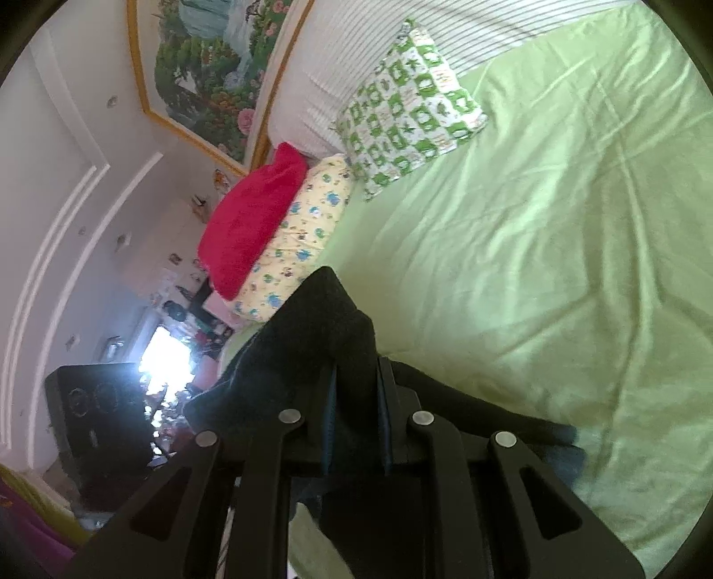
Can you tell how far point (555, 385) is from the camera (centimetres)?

11.2 cm.

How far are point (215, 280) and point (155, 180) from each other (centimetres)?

222.3 cm.

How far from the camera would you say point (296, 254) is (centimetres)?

66.3 cm.

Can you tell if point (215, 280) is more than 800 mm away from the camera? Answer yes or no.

No.

